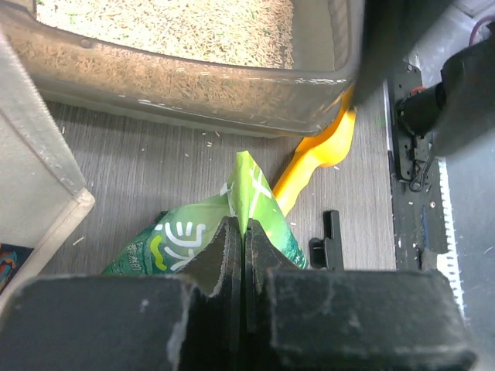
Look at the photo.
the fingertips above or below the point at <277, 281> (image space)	Above.
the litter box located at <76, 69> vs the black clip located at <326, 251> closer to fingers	The litter box.
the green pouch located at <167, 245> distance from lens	16.8 cm.
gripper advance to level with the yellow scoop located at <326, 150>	15.7 cm.
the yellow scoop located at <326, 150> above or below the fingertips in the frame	Above.
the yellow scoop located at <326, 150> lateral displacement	8.8 cm to the right.
